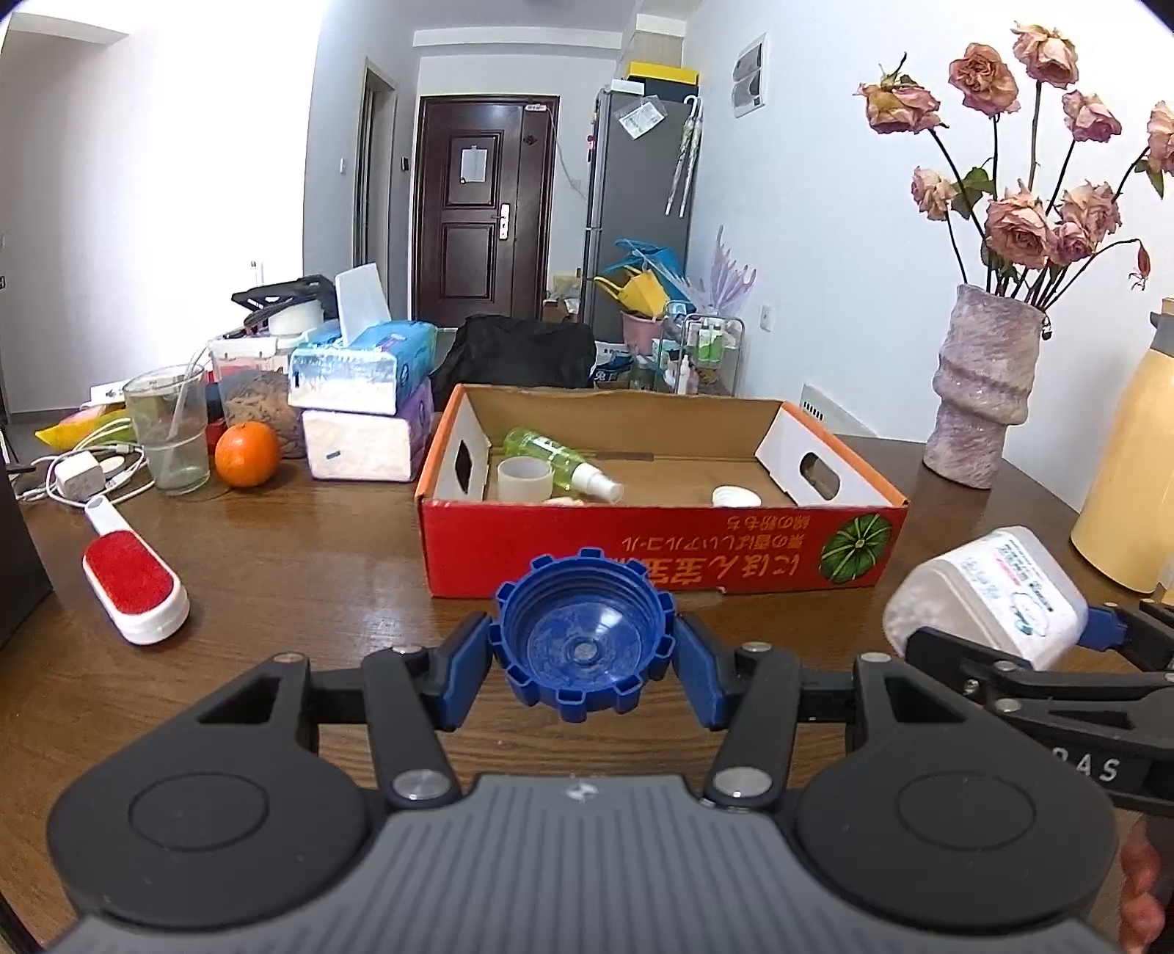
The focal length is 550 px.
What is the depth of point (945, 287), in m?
0.904
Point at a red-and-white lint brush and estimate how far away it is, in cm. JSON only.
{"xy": [136, 588], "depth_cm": 25.4}
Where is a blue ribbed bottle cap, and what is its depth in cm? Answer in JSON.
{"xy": [584, 635], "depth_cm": 15.8}
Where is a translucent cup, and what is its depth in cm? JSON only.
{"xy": [525, 481], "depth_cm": 43.1}
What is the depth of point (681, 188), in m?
2.669
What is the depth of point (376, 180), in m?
3.325
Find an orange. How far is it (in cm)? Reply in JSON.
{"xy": [248, 456], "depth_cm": 41.5}
